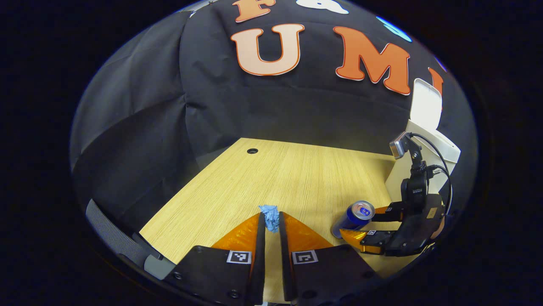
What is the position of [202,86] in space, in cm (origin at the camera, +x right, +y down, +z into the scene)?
(-31.3, -35.4, 48.1)

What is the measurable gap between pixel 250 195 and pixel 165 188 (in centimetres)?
43.8

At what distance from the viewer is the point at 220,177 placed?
0.467 meters

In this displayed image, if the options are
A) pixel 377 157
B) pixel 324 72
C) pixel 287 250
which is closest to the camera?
pixel 287 250

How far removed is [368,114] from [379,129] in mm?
110

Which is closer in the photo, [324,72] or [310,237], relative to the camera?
[310,237]

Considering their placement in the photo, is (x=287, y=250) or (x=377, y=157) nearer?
(x=287, y=250)

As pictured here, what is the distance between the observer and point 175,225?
0.880 feet

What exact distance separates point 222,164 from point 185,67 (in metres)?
0.551

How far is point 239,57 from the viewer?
418 millimetres

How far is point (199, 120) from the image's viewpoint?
0.566 meters

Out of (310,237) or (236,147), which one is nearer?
(310,237)

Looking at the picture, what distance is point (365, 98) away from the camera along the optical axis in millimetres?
410

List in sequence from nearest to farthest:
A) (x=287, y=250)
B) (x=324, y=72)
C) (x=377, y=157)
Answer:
(x=287, y=250), (x=324, y=72), (x=377, y=157)

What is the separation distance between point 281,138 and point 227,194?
0.394 m

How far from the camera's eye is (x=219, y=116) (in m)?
0.602

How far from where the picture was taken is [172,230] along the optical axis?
250 millimetres

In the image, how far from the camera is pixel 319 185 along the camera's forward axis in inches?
16.53

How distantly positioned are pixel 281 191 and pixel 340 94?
0.472m

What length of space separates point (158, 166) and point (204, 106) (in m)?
0.377

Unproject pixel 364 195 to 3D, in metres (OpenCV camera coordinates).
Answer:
(0.308, 0.149, 0.359)

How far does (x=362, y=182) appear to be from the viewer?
0.414 m

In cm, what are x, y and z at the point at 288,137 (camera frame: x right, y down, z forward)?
(8.0, -10.4, 63.9)
